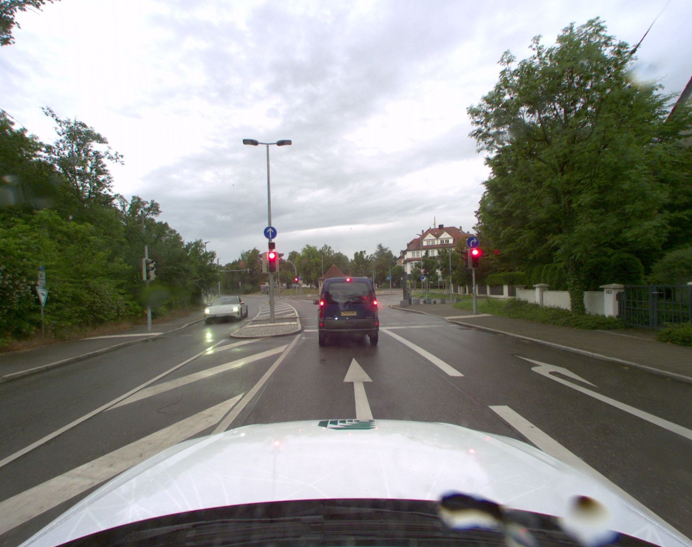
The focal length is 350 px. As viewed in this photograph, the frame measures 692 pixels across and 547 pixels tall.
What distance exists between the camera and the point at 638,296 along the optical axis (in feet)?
32.0

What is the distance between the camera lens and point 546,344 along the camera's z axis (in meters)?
8.65

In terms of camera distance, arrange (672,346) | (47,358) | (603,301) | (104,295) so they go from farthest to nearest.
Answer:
(104,295) > (603,301) > (47,358) > (672,346)

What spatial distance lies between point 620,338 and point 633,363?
2844 mm

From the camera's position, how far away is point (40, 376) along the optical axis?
23.2 feet

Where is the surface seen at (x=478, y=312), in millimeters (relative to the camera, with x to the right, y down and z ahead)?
(6676, 1933, 17465)

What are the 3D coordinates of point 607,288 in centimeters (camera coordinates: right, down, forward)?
(796, 45, 1061)

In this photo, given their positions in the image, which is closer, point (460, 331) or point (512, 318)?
point (460, 331)

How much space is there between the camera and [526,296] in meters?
16.1

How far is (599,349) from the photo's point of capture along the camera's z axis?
745 cm

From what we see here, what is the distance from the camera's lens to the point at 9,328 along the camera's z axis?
38.0 ft

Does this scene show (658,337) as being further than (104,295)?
No

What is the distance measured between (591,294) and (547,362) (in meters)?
6.27

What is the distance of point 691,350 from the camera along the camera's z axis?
22.6ft

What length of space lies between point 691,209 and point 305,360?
15690 mm

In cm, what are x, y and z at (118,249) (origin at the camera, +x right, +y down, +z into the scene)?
(-1413, -147, 2137)

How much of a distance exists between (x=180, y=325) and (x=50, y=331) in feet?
18.3

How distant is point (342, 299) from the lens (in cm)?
889

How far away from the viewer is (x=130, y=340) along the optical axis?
11.9 metres

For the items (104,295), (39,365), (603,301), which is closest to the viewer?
(39,365)

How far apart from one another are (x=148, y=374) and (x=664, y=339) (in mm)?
11207

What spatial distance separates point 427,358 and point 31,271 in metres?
12.6
